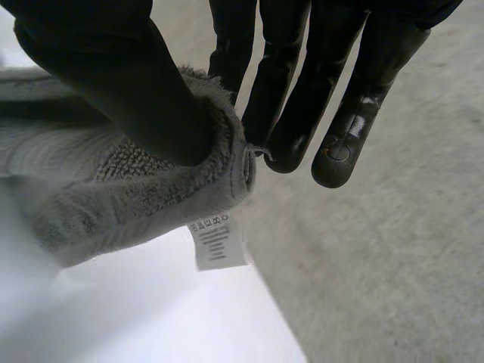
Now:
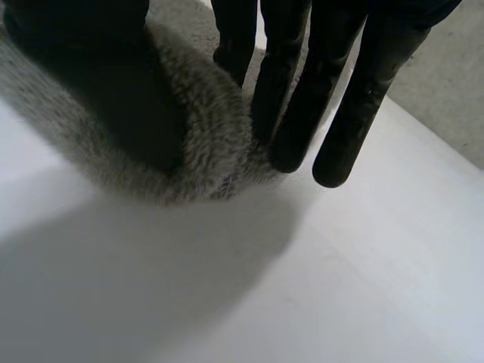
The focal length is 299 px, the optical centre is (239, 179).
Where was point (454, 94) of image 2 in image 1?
[269, 238]
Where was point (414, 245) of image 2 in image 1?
out of view
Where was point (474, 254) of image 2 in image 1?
out of view
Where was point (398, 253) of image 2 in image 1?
out of view
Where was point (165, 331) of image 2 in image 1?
out of view
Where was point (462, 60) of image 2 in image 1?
[278, 217]
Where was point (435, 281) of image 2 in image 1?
out of view
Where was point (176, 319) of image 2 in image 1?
out of view
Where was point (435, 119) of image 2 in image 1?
[255, 251]
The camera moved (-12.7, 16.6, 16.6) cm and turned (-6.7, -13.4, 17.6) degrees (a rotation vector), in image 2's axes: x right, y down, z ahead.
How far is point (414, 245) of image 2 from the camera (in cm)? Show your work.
In image 1: out of view, so can't triangulate
Depth ≈ 21.2 cm
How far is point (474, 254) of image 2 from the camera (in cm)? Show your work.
In image 1: out of view, so can't triangulate
Depth ≈ 25.5 cm
